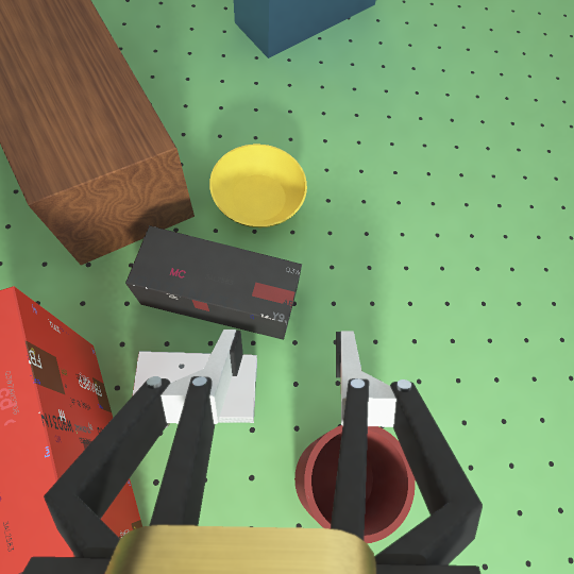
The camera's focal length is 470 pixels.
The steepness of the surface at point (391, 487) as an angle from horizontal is 90°.
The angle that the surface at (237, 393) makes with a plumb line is 90°.
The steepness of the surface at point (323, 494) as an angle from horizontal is 0°.
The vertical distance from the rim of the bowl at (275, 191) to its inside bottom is 2.3 cm.
